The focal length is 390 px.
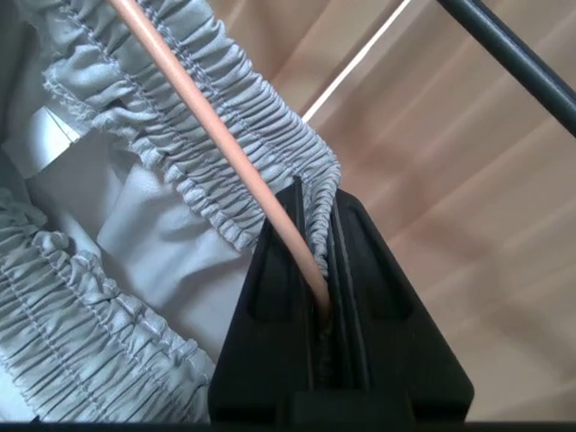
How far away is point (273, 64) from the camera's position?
0.723 meters

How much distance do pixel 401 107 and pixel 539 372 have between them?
1.628 feet

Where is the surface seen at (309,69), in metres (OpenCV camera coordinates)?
(0.038, -0.259, 0.689)

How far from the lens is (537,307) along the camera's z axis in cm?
62.4

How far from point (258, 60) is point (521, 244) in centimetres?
55.0

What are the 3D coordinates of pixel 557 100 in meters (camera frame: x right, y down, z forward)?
(0.199, -0.085, 0.286)

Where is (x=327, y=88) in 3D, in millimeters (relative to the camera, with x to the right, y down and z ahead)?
(70, -224, 688)

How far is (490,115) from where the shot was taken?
578 mm

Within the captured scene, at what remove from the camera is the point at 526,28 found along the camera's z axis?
51.7cm

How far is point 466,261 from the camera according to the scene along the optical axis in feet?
2.170

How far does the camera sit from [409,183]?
0.675 m

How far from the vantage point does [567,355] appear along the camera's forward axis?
24.28 inches

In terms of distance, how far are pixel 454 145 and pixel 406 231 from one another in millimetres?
171

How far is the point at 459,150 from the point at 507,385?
42.1 cm

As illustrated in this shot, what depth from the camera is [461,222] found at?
64.8 cm

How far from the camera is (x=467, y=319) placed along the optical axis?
690 millimetres

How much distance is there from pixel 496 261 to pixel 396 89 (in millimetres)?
323

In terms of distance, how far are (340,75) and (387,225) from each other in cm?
28.0
